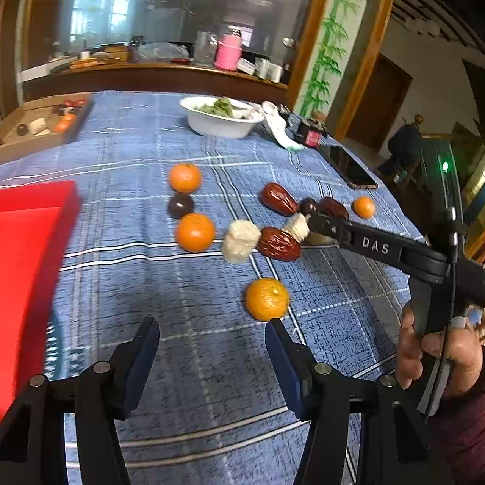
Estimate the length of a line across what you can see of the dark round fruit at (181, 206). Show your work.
True span ≈ 2.6 cm
Edges: (167, 204), (194, 208)
Span in the image = √((194 - 167)² + (208 - 204)²) = 27 px
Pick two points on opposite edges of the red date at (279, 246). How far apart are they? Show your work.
True span ≈ 2.7 cm
Edges: (275, 259), (284, 231)
Span in the image = √((284 - 275)² + (259 - 231)²) = 29 px
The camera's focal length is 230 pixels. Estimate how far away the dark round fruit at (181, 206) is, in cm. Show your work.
Depth = focal length × true span / span in the image = 230 × 2.6 / 27 = 22.1 cm
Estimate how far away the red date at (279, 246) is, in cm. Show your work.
Depth = focal length × true span / span in the image = 230 × 2.7 / 29 = 21.4 cm
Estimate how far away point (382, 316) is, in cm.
19.4
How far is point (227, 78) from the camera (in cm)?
62.7
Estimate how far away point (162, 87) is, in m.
0.649
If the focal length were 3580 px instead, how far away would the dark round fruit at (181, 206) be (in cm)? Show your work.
Depth = focal length × true span / span in the image = 3580 × 2.6 / 27 = 344.7 cm
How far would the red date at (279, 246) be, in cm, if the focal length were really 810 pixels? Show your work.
Depth = focal length × true span / span in the image = 810 × 2.7 / 29 = 75.4 cm
